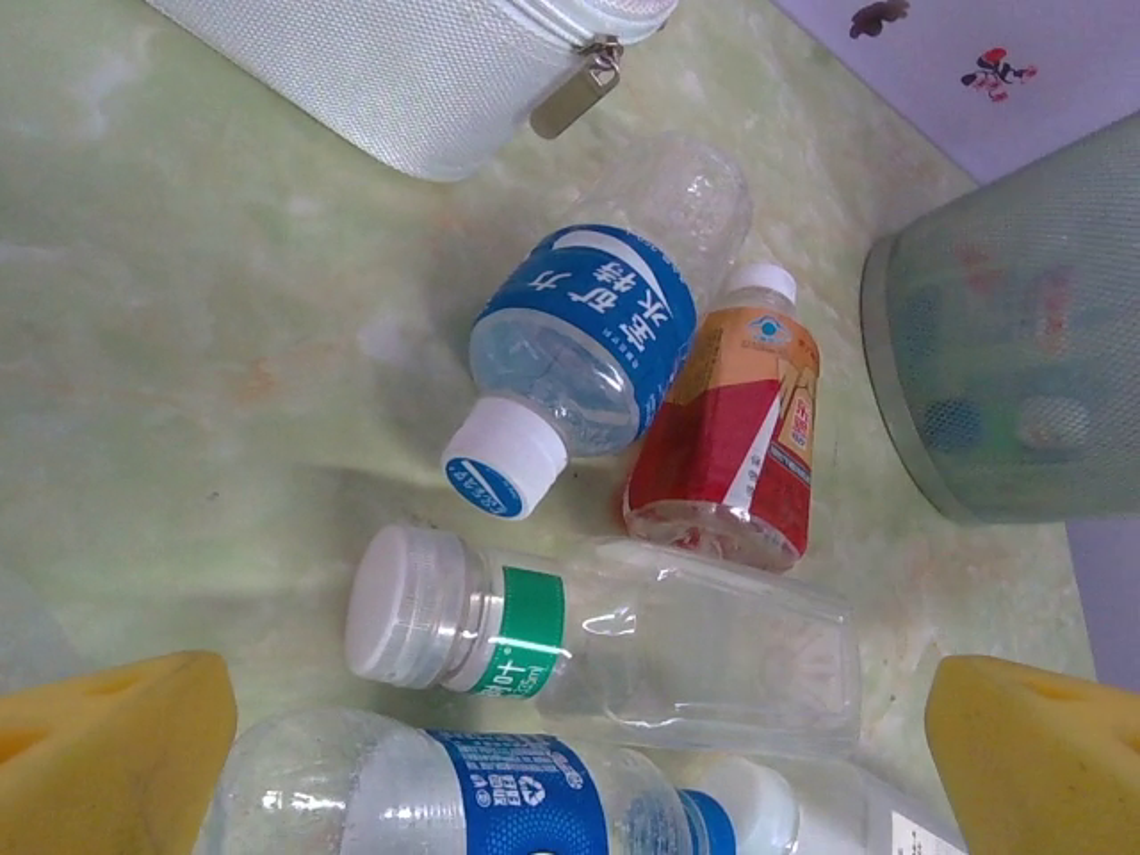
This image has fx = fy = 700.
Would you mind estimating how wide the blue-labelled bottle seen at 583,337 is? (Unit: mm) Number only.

59

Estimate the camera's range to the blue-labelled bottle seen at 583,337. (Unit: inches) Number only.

7.6

